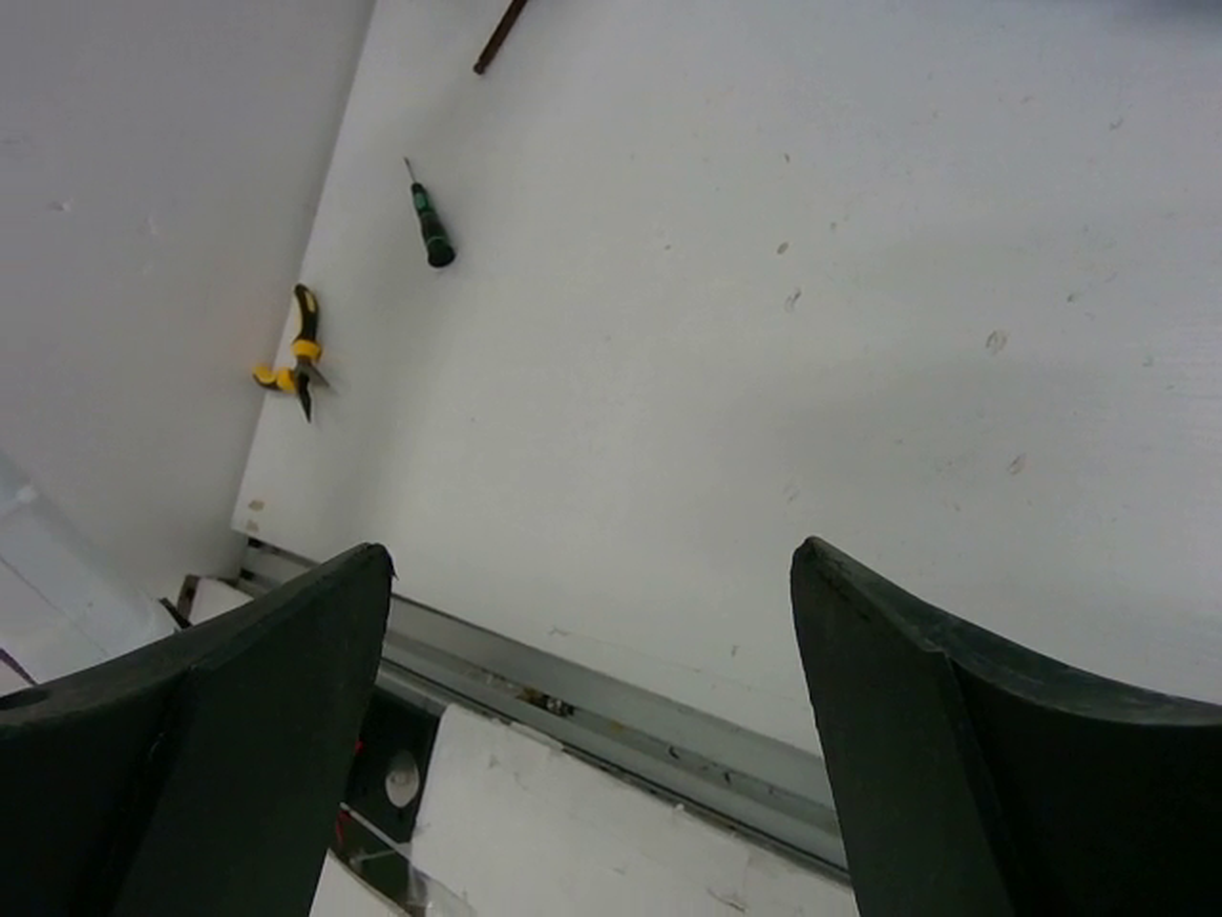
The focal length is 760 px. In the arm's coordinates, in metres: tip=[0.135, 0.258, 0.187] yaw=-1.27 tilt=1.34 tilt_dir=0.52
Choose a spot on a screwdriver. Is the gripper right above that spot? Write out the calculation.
Screwdriver: at (440, 247)
Where the gripper would land: (922, 645)
Gap right in the picture: about -0.276 m
Gap up in the picture: about 0.298 m
Picture right, in the arm's axes = (cos(yaw), sin(yaw)) = (cos(-1.27), sin(-1.27)) = (0.296, -0.955)
Picture up, in the arm's axes = (-sin(yaw), cos(yaw)) = (0.955, 0.296)
Move = gap right * picture right + gap up * picture up = -0.276 * (0.296, -0.955) + 0.298 * (0.955, 0.296) = (0.203, 0.352) m
Target = tip + move = (0.135, 0.258) + (0.203, 0.352) = (0.338, 0.610) m
Length of the move = sqrt(0.203^2 + 0.352^2) = 0.406 m
Lined up (within 0.02 m)? 0.406 >= 0.02, so no
